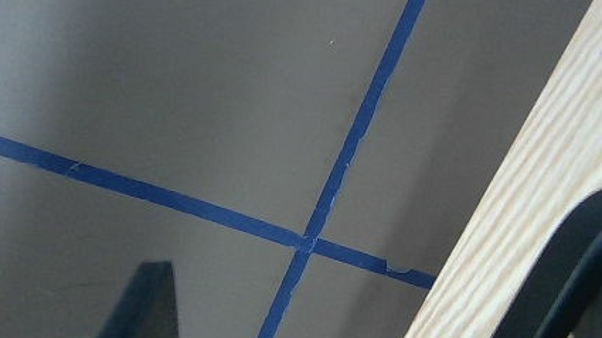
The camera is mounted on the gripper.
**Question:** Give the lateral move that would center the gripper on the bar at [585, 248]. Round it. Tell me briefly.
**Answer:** Approximately 0.04 meters right.

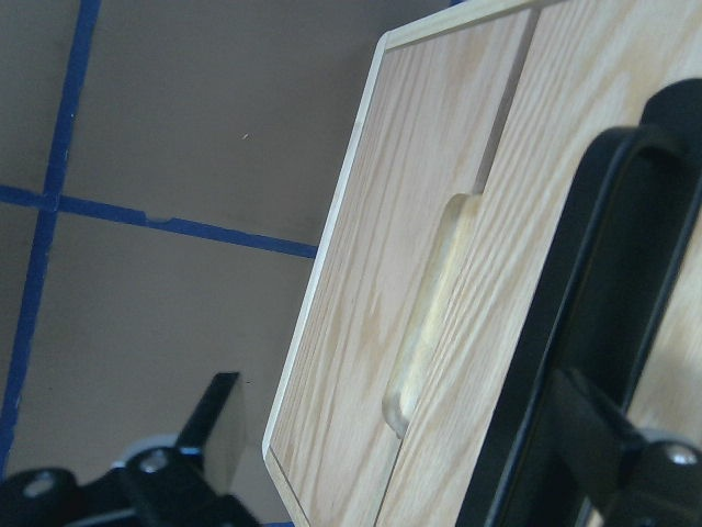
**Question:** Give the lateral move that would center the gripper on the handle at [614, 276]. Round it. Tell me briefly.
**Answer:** Approximately 0.06 meters right.

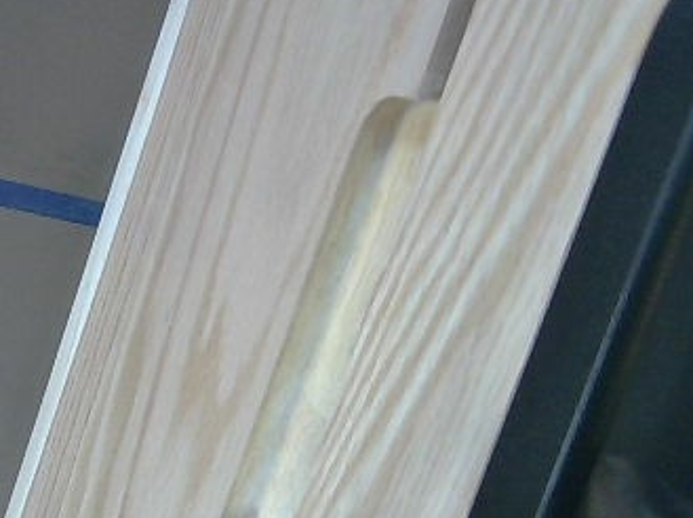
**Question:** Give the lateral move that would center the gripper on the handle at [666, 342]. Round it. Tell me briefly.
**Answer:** Approximately 0.05 meters right.

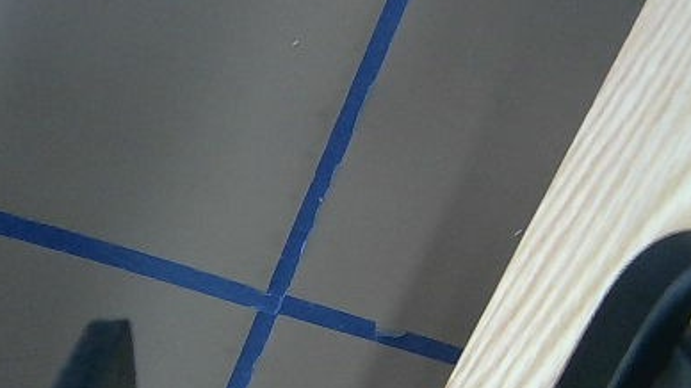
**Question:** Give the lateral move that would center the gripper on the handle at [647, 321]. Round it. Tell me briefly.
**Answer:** Approximately 0.04 meters right.

